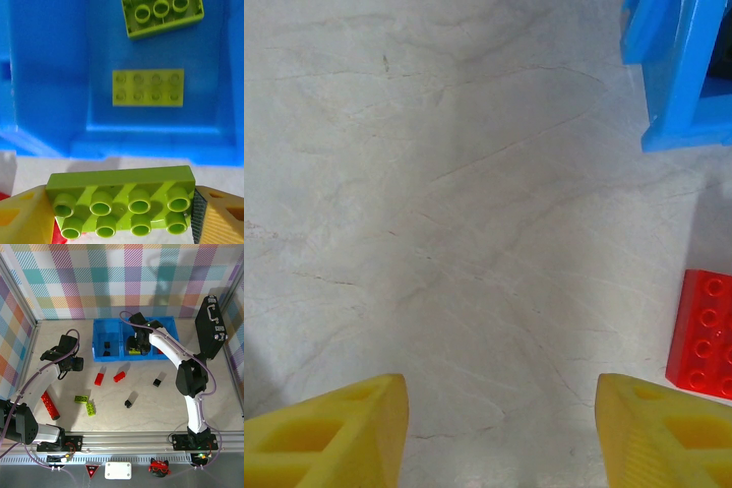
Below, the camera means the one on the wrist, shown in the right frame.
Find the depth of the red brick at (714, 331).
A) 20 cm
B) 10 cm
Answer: A
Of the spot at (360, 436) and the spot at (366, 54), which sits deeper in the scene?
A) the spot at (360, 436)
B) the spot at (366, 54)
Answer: B
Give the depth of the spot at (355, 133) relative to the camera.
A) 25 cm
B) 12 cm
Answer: A
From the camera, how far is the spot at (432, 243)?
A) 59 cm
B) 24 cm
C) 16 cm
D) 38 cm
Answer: B
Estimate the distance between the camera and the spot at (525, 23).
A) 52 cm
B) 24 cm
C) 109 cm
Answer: B
